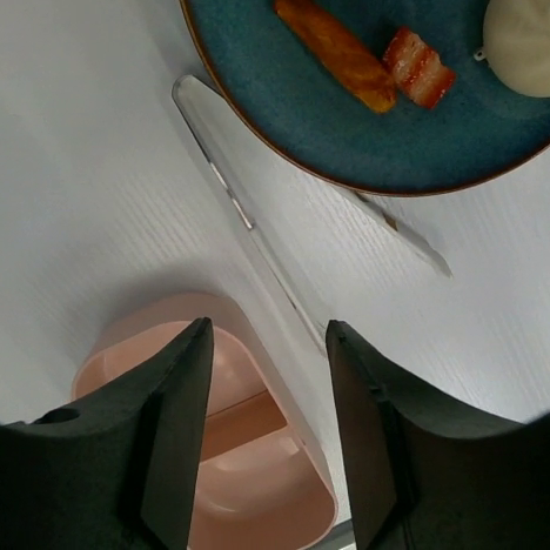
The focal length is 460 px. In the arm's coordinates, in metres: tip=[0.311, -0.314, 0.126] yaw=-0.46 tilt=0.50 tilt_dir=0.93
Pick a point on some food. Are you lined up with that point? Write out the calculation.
Food: at (343, 55)
Going straight down, the gripper lands at: (254, 232)
Offset right in the picture: about 0.035 m
Offset up in the picture: about 0.088 m
Picture right, in the arm's axes = (cos(yaw), sin(yaw)) = (cos(-0.46), sin(-0.46)) = (0.896, -0.444)
Picture up, in the arm's axes = (-sin(yaw), cos(yaw)) = (0.444, 0.896)
Move = offset right * picture right + offset up * picture up = 0.035 * (0.896, -0.444) + 0.088 * (0.444, 0.896) = (0.070, 0.063) m
Target = tip + move = (0.311, -0.314) + (0.070, 0.063) = (0.381, -0.251) m
Distance to move = sqrt(0.070^2 + 0.063^2) = 0.094 m
Lined up (within 0.02 m)? 0.094 >= 0.02, so no
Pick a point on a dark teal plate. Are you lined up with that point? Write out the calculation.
Dark teal plate: at (409, 151)
Going straight down, the gripper lands at: (254, 232)
Offset right in the picture: about 0.075 m
Offset up in the picture: about 0.047 m
Picture right, in the arm's axes = (cos(yaw), sin(yaw)) = (cos(-0.46), sin(-0.46)) = (0.896, -0.444)
Picture up, in the arm's axes = (-sin(yaw), cos(yaw)) = (0.444, 0.896)
Move = offset right * picture right + offset up * picture up = 0.075 * (0.896, -0.444) + 0.047 * (0.444, 0.896) = (0.088, 0.009) m
Target = tip + move = (0.311, -0.314) + (0.088, 0.009) = (0.399, -0.305) m
Distance to move = sqrt(0.088^2 + 0.009^2) = 0.088 m
Lined up (within 0.02 m)? 0.088 >= 0.02, so no
